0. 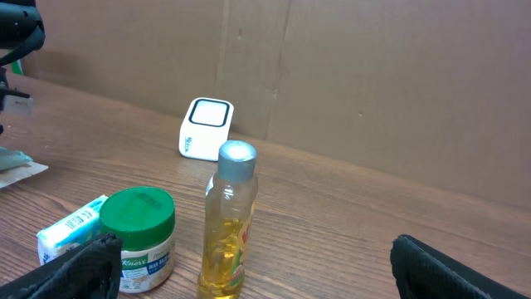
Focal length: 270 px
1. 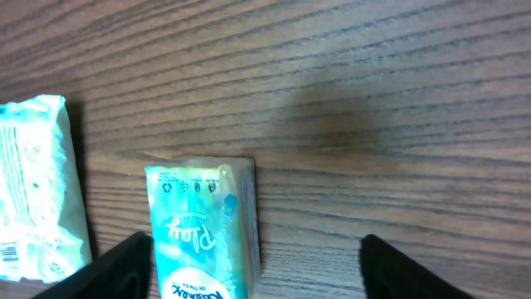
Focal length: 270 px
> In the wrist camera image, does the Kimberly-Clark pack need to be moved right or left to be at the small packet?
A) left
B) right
B)
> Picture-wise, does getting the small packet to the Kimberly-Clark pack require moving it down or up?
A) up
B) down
B)
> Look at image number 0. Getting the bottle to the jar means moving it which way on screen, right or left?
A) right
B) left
B)
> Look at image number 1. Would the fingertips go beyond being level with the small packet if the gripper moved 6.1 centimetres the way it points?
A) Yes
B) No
A)
